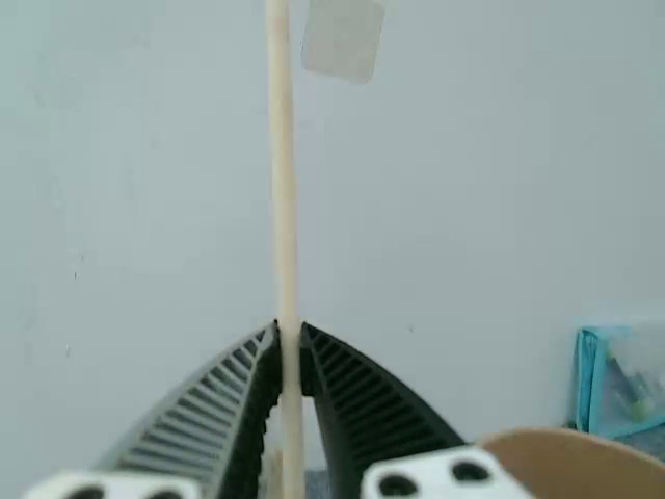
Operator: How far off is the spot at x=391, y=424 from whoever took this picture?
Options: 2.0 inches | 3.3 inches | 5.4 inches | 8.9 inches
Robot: 3.3 inches
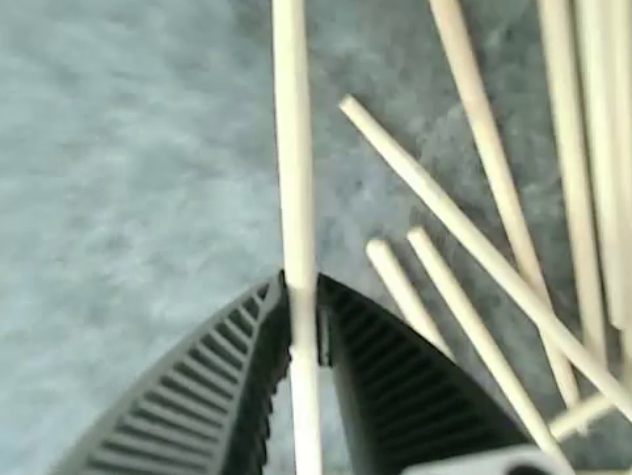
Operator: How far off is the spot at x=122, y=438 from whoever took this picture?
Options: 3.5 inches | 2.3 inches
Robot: 3.5 inches
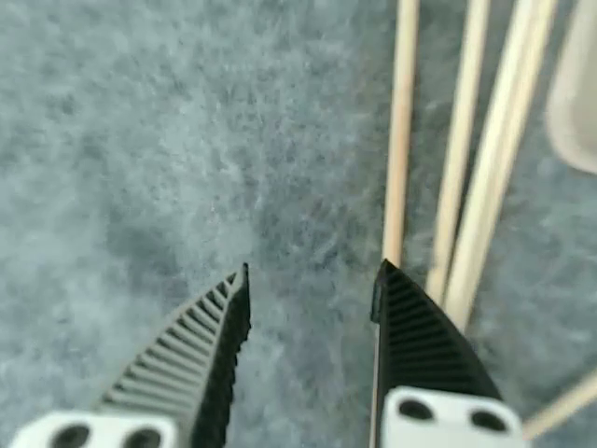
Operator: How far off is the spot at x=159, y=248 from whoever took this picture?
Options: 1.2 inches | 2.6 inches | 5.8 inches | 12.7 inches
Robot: 5.8 inches
